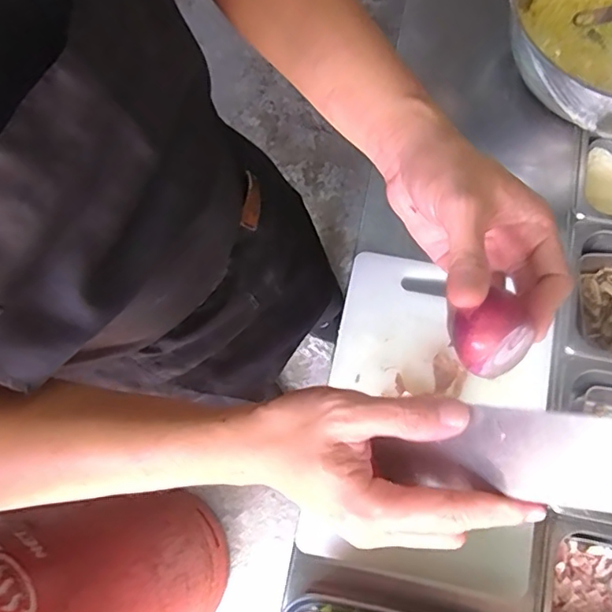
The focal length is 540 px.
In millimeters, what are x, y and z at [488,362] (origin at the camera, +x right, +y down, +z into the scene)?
(98, 30, 281)

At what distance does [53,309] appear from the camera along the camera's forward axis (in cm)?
32.1

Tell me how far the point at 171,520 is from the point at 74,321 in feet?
2.93

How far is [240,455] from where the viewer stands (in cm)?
32.1

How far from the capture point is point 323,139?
1.70 m

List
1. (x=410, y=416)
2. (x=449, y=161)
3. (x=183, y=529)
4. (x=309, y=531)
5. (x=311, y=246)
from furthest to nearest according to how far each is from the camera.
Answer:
(x=183, y=529) → (x=311, y=246) → (x=309, y=531) → (x=449, y=161) → (x=410, y=416)

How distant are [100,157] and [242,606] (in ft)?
4.31

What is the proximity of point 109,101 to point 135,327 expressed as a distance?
0.24 metres

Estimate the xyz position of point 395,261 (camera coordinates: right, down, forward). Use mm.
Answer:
(111, -54, 654)

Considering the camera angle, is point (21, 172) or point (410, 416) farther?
point (410, 416)

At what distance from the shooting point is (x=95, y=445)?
1.114 feet

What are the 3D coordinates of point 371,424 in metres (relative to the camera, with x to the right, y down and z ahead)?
(0.035, 0.062, 0.281)

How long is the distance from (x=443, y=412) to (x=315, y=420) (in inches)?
2.73

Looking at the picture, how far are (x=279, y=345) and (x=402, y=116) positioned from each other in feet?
1.56

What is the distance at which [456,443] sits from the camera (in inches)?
11.33

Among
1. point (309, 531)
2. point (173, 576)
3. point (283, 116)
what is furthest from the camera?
point (283, 116)

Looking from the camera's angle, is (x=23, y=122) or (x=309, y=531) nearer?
(x=23, y=122)

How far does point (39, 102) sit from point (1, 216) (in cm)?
5.7

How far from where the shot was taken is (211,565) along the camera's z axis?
1.17 meters

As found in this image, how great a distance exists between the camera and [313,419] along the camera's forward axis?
0.30m

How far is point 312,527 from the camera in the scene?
0.58m

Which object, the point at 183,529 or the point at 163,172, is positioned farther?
the point at 183,529

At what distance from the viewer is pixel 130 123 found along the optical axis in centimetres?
27.6
